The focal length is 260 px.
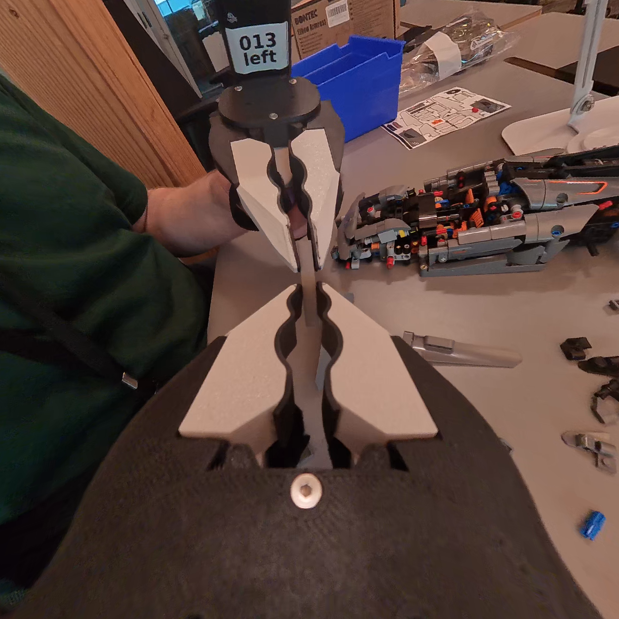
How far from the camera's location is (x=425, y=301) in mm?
256

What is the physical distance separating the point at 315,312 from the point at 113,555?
116mm

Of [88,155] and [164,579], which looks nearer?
[164,579]

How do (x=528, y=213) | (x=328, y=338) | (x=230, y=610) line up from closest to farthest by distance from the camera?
(x=230, y=610)
(x=328, y=338)
(x=528, y=213)

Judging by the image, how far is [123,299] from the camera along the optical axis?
0.249m

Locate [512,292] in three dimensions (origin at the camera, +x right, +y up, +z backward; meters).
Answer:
(0.183, 0.015, -0.234)

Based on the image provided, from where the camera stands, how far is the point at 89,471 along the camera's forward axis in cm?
20.9

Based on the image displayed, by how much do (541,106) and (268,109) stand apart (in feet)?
1.459

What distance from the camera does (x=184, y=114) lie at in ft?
2.749

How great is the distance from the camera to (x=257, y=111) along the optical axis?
18.1cm

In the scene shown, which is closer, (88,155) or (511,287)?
(511,287)

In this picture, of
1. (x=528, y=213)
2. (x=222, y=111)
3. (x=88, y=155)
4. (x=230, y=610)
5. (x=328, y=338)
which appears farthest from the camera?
(x=88, y=155)

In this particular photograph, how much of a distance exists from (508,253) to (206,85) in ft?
22.043

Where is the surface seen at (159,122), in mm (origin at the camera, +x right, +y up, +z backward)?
(-348, 434, -607)

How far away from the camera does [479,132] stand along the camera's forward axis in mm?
388

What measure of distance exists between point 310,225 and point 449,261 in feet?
0.589

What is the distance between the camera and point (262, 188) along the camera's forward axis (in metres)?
0.156

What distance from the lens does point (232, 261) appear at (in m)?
0.389

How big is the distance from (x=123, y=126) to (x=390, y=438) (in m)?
0.765

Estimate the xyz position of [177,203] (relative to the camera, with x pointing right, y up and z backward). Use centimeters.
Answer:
(-17.4, 13.9, -34.4)

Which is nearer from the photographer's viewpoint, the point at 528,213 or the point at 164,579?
the point at 164,579

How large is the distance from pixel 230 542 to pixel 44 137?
36.2cm

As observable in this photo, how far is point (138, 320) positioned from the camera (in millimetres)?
257
